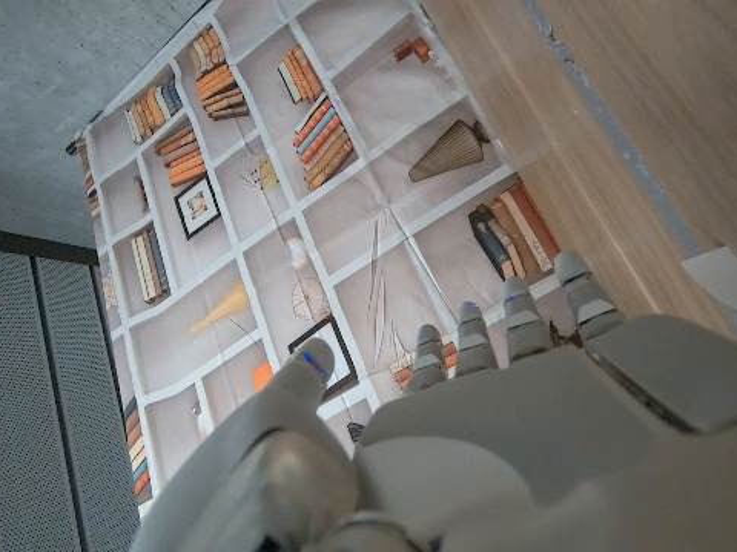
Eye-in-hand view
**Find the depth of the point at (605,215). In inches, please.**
12.0

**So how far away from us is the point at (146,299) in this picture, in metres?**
0.757

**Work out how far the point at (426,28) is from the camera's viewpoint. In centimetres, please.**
60.9

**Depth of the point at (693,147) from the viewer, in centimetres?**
17.7

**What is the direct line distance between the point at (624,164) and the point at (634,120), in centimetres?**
4.2

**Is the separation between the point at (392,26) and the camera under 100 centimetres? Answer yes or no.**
Yes.

